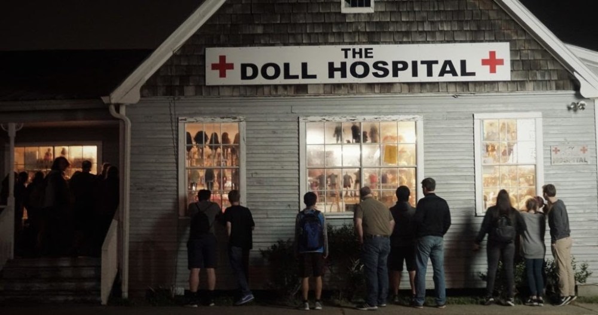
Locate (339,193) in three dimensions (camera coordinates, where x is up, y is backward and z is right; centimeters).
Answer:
(-65, -1096, 72)

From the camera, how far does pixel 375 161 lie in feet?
35.9

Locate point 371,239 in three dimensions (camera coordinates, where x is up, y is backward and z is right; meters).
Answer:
(-1.26, -9.48, 1.12)

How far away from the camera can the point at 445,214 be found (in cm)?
971

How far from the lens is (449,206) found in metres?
10.8

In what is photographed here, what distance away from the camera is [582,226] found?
10.7 meters

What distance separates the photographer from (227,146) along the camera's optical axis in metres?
11.0

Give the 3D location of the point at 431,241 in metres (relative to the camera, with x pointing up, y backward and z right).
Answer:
(-1.31, -9.62, 2.08)

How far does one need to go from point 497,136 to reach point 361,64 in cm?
273

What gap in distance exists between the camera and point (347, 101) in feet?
35.7

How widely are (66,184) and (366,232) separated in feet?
18.5

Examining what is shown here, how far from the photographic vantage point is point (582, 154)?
10.7m

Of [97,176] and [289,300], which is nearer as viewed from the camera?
[289,300]

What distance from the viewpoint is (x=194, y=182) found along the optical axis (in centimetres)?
1100

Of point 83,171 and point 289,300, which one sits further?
point 83,171

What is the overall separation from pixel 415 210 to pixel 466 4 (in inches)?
154

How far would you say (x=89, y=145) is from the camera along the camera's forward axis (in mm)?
13141

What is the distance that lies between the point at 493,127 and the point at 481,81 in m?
0.84

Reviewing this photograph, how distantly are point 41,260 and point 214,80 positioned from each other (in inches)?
175

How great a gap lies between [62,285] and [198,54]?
4.62 meters
